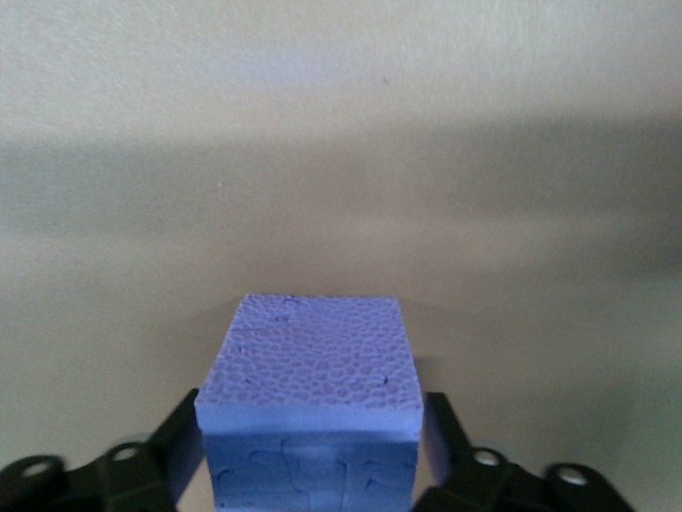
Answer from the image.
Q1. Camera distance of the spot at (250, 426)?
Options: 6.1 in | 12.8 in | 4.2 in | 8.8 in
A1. 4.2 in

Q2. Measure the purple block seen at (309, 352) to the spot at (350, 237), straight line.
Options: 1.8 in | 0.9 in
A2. 1.8 in

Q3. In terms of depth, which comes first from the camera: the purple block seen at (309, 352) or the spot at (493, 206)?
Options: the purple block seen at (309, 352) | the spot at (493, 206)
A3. the purple block seen at (309, 352)

